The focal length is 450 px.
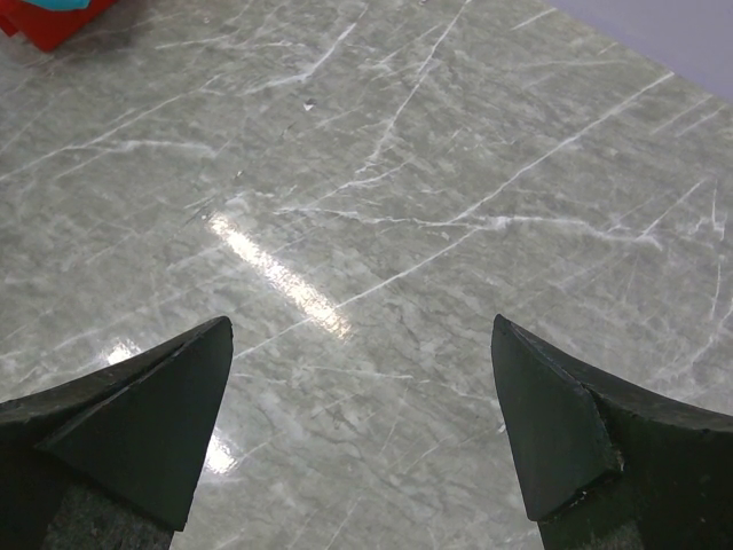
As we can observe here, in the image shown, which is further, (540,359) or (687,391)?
(687,391)

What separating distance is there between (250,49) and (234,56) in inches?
0.77

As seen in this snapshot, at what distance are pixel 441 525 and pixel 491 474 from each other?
54mm

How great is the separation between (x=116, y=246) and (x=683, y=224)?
539 millimetres

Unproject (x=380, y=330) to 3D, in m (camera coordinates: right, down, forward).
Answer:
(0.005, 0.050, 0.393)

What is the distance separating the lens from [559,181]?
441 mm

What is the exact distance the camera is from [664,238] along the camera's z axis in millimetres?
420

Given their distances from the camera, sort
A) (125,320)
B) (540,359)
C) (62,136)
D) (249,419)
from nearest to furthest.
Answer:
(540,359)
(249,419)
(125,320)
(62,136)

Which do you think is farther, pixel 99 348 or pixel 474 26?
pixel 474 26

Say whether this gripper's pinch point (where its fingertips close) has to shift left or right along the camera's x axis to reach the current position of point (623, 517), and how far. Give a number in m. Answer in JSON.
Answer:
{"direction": "right", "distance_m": 0.045}

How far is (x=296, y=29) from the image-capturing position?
512 mm

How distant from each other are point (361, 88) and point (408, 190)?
0.133m

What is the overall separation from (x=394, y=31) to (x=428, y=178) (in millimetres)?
195

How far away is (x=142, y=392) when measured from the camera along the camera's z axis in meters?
0.093

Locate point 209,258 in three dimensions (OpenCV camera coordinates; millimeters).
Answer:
(-155, -13, 418)

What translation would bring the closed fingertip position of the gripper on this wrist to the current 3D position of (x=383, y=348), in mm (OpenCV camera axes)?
(12, 47, 238)

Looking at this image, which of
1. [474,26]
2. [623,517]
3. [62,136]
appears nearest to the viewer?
[623,517]

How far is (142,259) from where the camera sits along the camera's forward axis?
418 millimetres

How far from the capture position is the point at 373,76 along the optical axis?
48.8 centimetres

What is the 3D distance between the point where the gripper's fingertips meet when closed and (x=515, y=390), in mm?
53

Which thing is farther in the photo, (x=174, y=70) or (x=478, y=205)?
(x=174, y=70)

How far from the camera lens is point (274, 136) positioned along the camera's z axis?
0.462 metres

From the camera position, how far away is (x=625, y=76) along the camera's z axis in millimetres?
485

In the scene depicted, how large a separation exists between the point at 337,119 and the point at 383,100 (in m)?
0.054

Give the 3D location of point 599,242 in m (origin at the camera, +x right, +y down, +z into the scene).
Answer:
(0.209, -0.028, 0.419)

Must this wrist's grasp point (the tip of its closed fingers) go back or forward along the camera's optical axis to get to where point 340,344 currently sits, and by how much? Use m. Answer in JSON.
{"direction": "forward", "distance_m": 0.240}

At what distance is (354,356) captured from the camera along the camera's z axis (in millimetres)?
386
